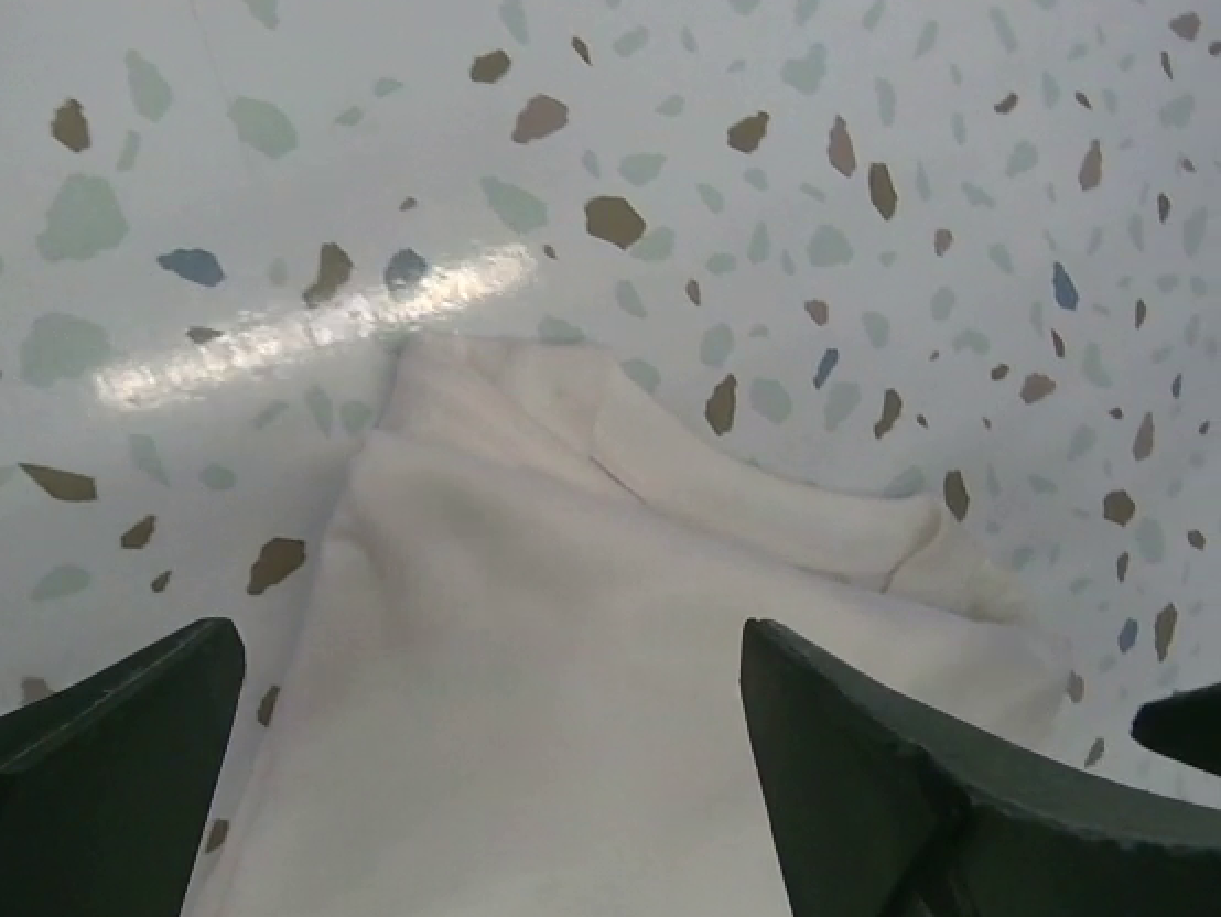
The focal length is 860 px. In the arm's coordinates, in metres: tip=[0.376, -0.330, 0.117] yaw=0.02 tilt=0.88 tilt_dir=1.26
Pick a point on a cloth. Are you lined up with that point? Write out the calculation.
Cloth: at (503, 816)
Going straight down, the gripper lands at: (366, 571)
Error right in the picture ≈ 0.041 m
Error up in the picture ≈ -0.076 m
Picture right, in the arm's axes = (cos(yaw), sin(yaw)) = (cos(0.02), sin(0.02)) = (1.000, 0.020)
Picture up, in the arm's axes = (-sin(yaw), cos(yaw)) = (-0.020, 1.000)
Move = error right × picture right + error up × picture up = 0.041 × (1.000, 0.020) + (-0.076) × (-0.020, 1.000) = (0.043, -0.075) m
Goal = tip + move = (0.376, -0.330) + (0.043, -0.075) = (0.419, -0.405) m
Distance to move = √(0.043² + (-0.075)²) = 0.086 m
Lined up (within 0.02 m)? 0.086 ≥ 0.02, so no
